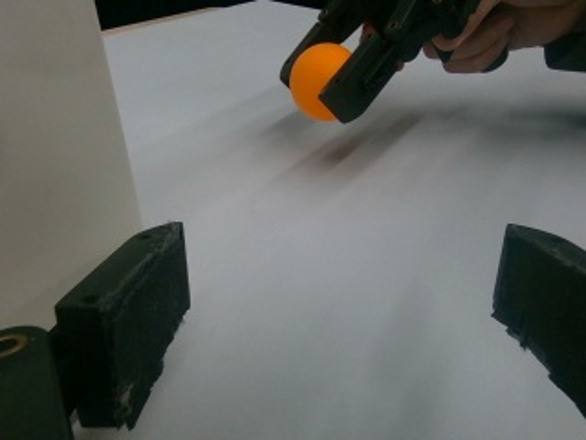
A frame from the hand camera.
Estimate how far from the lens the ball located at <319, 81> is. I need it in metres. Roughly 0.203 metres
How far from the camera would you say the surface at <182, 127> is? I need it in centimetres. Roughly 28.3 centimetres
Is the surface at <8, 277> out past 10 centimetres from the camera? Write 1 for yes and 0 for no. 0
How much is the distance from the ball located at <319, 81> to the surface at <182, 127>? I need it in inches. Roughly 4.8 inches
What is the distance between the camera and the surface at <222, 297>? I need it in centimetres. Roughly 16.3 centimetres
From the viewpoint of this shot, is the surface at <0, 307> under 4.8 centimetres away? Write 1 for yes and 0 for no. 0
